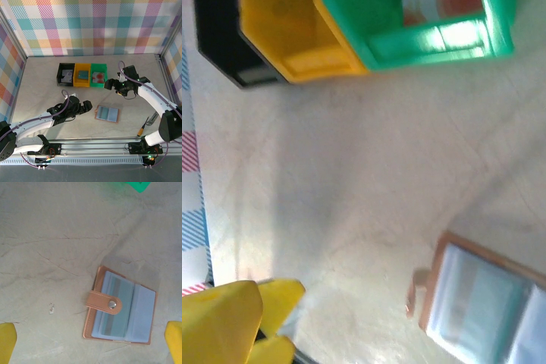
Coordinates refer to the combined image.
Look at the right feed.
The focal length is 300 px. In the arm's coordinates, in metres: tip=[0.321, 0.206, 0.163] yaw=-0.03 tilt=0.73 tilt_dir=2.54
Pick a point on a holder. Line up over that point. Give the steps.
Holder: pixel (490, 304)
Where the gripper would land: (535, 215)
Gap right in the picture ≈ -0.029 m
Gap up in the picture ≈ -0.072 m
Picture right, in the arm's axes = (cos(yaw), sin(yaw)) = (cos(-0.03), sin(-0.03)) = (1.000, -0.030)
Picture up, in the arm's axes = (-sin(yaw), cos(yaw)) = (0.030, 1.000)
Move = gap right * picture right + gap up * picture up = -0.029 * (1.000, -0.030) + (-0.072) * (0.030, 1.000) = (-0.031, -0.071) m
Goal = tip + move = (0.321, 0.206) + (-0.031, -0.071) = (0.290, 0.135) m
Distance to move = sqrt((-0.031)^2 + (-0.071)^2) = 0.077 m
Lined up before moving (within 0.02 m)? 0.077 >= 0.02, so no
